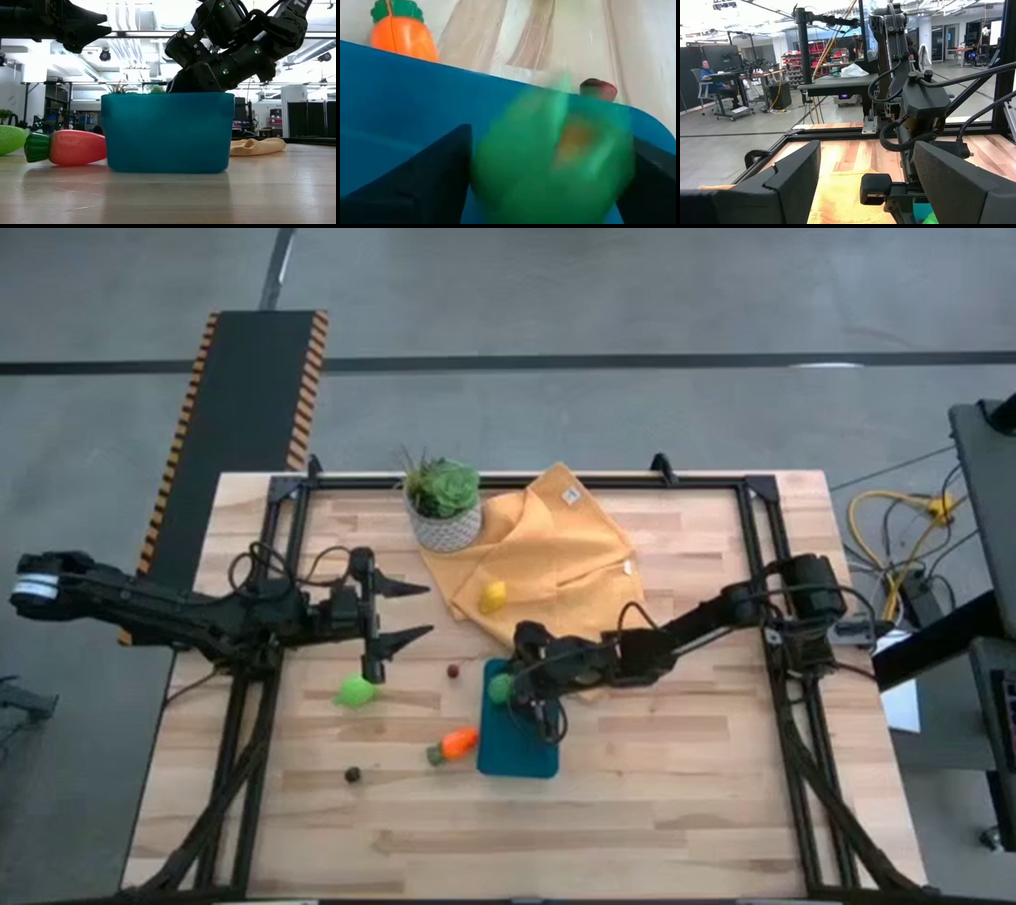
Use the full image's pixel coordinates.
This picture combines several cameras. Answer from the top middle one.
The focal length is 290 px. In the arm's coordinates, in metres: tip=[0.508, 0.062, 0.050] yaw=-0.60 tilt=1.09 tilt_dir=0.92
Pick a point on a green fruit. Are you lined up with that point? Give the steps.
Green fruit: at (550, 161)
Where the gripper would land if lowered straight down: (523, 194)
Gap right in the picture: about -0.005 m (measured in the arm's xy plane; from this camera angle, the point appears right of the landing spot)
Gap up in the picture: about -0.024 m (measured in the arm's xy plane; from this camera angle, the point appears above the landing spot)
Picture right, in the arm's axes = (cos(yaw), sin(yaw)) = (cos(-0.60), sin(-0.60)) = (0.825, -0.565)
Picture up, in the arm's axes = (-sin(yaw), cos(yaw)) = (0.565, 0.825)
Move = gap right * picture right + gap up * picture up = -0.005 * (0.825, -0.565) + (-0.024) * (0.565, 0.825) = (-0.018, -0.017) m
New position = tip + move = (0.508, 0.062) + (-0.018, -0.017) = (0.490, 0.045) m
Length of the move = sqrt((-0.018)^2 + (-0.017)^2) = 0.025 m
Lined up (within 0.02 m)? 0.025 >= 0.02, so no
